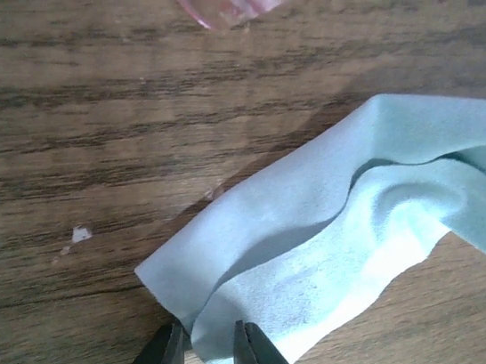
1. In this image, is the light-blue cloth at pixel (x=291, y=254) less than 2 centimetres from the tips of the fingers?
no
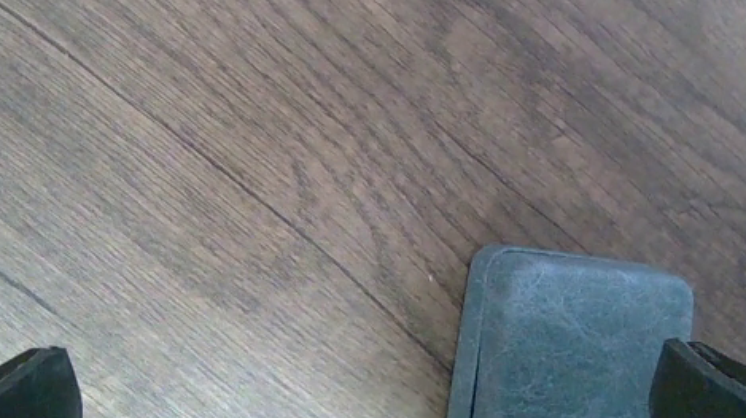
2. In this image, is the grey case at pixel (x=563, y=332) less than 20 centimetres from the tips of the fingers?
yes
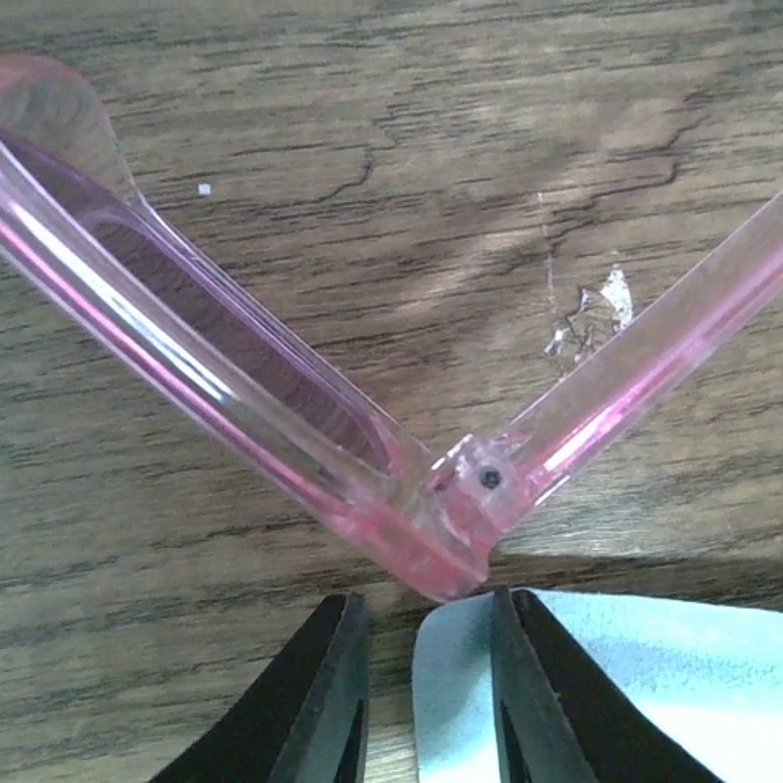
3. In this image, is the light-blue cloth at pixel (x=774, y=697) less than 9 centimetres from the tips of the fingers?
yes
